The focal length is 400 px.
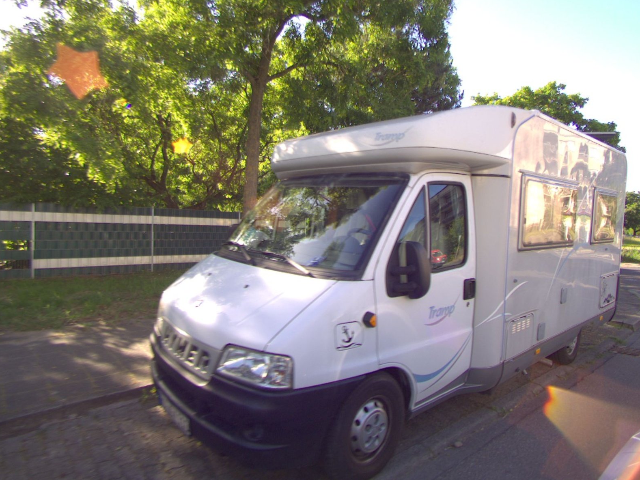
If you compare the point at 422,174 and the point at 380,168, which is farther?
the point at 380,168

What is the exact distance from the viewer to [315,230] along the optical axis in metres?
4.44

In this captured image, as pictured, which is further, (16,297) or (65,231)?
(65,231)

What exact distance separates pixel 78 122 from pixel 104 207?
14.2 ft

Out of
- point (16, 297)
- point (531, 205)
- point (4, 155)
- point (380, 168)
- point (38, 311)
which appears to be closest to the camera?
point (380, 168)

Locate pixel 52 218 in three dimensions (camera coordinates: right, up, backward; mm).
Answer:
(-5957, 455, -9008)

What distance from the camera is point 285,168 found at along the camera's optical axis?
3.83m

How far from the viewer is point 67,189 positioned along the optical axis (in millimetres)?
9591

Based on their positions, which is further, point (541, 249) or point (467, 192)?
point (541, 249)

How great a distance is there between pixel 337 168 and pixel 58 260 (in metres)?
8.46

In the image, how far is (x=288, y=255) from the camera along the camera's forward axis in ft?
9.29

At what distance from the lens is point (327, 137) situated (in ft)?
10.9

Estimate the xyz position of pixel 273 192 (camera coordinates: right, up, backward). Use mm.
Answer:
(-443, 440, -3849)

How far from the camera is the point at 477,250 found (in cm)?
314

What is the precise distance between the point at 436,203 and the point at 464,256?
454 mm

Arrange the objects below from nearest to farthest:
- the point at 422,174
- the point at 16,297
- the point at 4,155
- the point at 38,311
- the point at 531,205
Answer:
1. the point at 422,174
2. the point at 531,205
3. the point at 38,311
4. the point at 16,297
5. the point at 4,155

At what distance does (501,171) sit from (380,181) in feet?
3.41

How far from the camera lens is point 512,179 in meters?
3.18

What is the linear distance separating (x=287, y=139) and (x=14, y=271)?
789 cm

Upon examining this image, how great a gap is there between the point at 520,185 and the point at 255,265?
87.6 inches

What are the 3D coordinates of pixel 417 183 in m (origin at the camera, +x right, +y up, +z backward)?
(0.67, 0.38, -2.75)

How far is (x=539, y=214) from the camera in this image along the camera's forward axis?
138 inches

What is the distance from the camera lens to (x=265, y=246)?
125 inches
